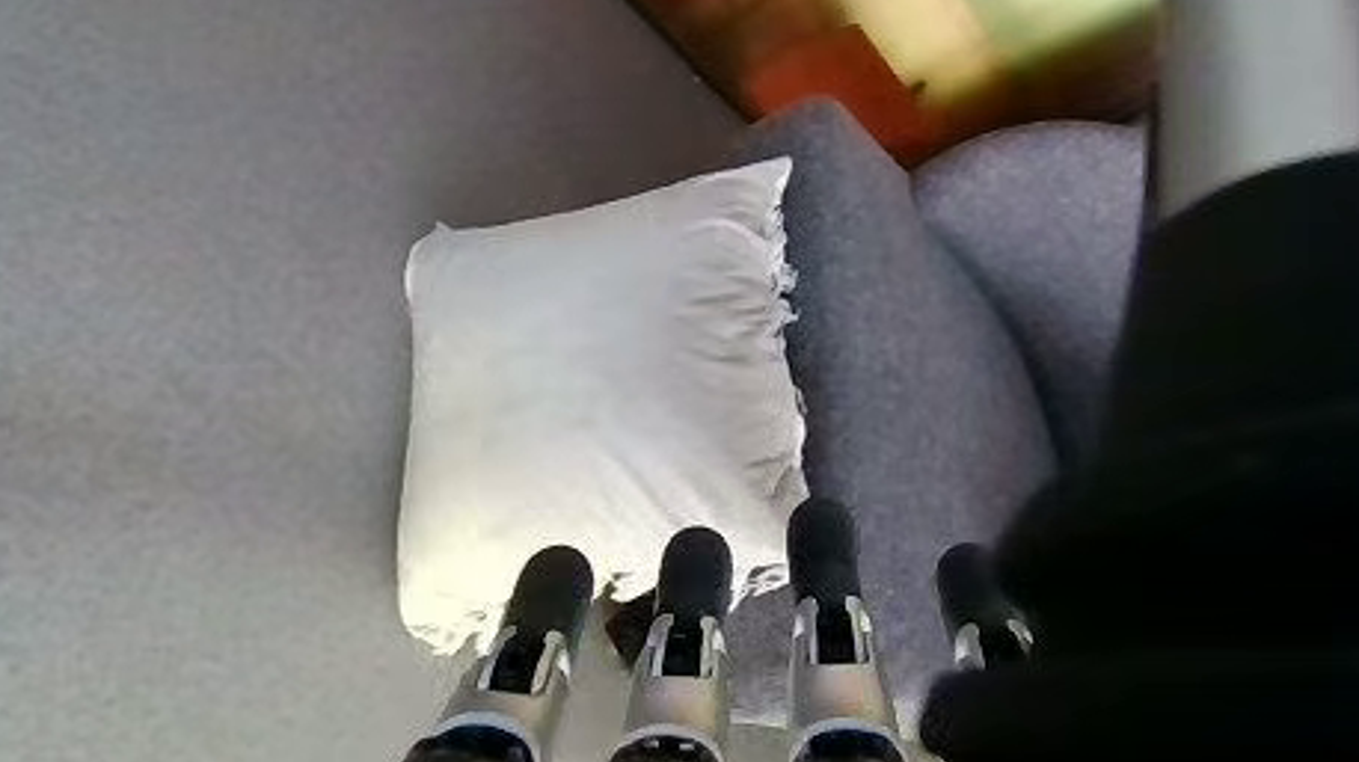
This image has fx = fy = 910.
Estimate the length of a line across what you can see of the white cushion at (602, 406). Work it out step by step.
Real size ≈ 36.5 cm
Opposite edges: (413, 417), (795, 395)
Size in pixels = √((795 - 413)² + (417 - 395)²) = 383 px
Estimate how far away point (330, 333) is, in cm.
90.3
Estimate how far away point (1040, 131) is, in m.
1.09
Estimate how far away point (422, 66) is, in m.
1.09
